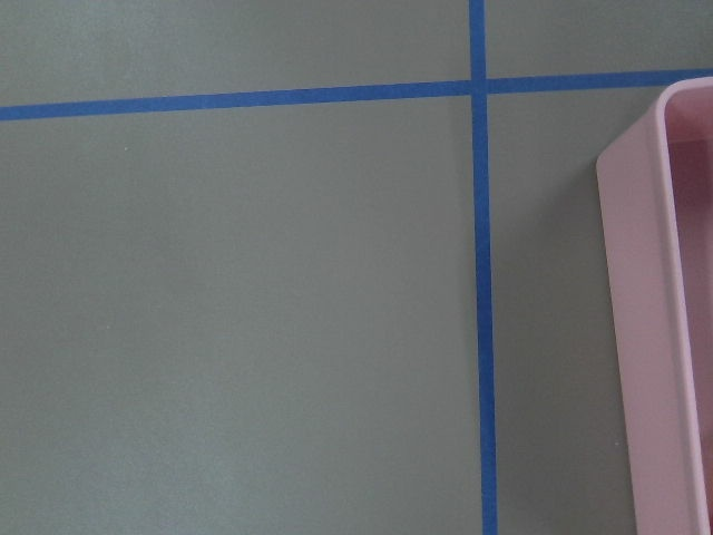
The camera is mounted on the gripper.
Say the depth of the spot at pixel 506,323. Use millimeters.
About 345 millimeters
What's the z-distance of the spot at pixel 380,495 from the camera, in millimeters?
About 353 millimeters
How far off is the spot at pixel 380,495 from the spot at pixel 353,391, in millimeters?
About 73 millimeters
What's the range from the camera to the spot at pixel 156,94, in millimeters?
About 363 millimeters
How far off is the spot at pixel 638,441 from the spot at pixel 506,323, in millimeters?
About 103 millimeters
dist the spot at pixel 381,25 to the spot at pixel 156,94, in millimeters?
About 163 millimeters
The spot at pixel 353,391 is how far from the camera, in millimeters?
About 354 millimeters
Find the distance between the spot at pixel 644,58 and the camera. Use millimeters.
About 336 millimeters
